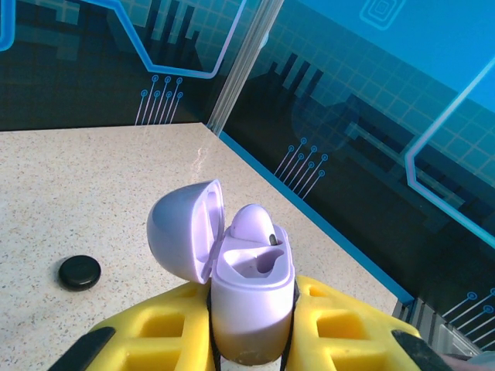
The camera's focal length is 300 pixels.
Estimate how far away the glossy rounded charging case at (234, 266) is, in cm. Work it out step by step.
Actual size: about 4.6 cm
Endpoints: (181, 188), (286, 341)
Size in pixels = sqrt((286 - 181)^2 + (341 - 188)^2) = 186 px
Depth = focal length * actual size / size in pixels = 300 * 4.6 / 186 = 7.4 cm
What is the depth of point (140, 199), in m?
0.55
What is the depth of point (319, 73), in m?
0.75
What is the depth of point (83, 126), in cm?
64.3
